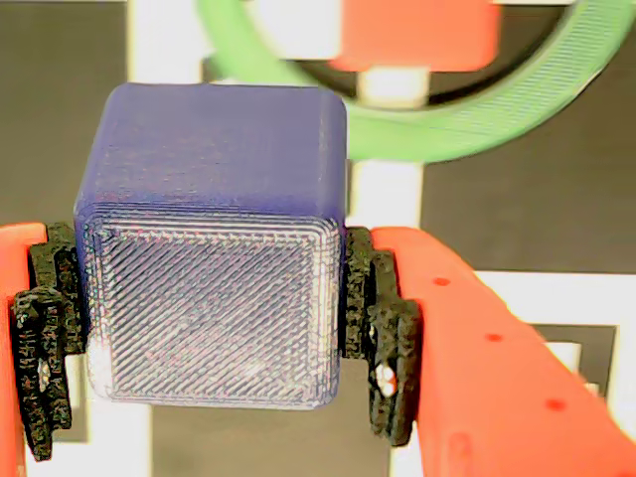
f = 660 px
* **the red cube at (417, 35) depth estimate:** 171 millimetres.
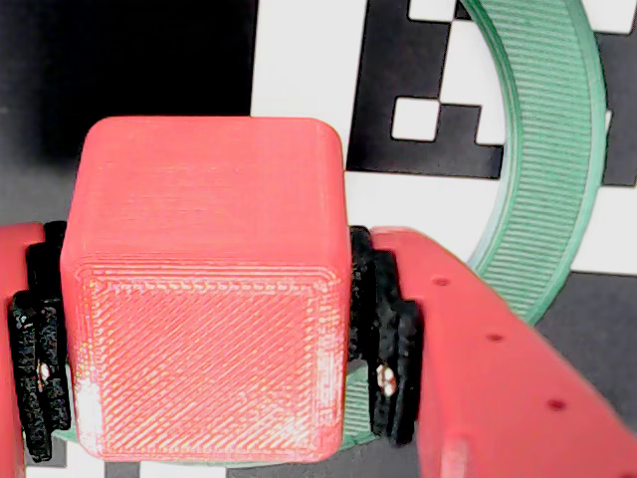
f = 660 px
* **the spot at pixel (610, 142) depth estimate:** 85 millimetres.
